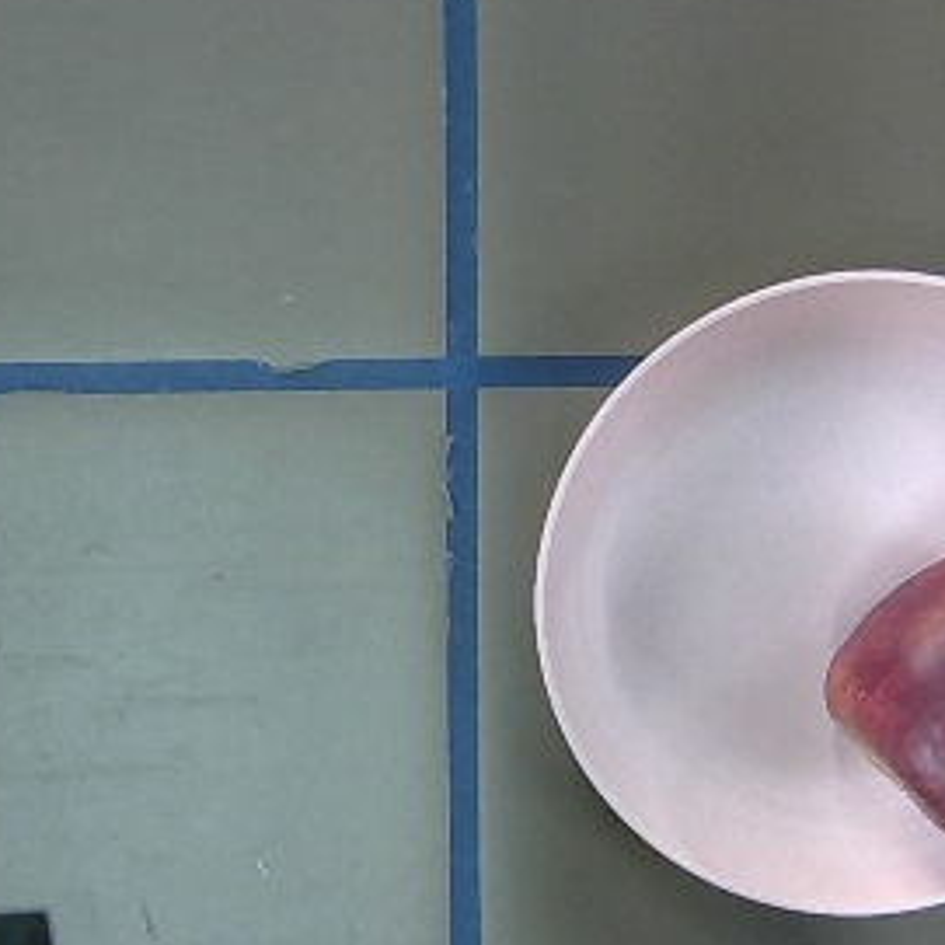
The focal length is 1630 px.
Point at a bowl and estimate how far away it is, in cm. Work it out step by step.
Location: (842, 430)
Edges: (863, 273), (863, 915)
Size in the image = 915 - 273 = 642 px
True size ≈ 19.7 cm
Depth = focal length · true size / size in the image = 1630 · 19.7 / 642 = 50.0 cm
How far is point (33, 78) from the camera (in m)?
0.501
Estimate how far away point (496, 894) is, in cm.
53.6
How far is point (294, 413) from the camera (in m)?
0.515
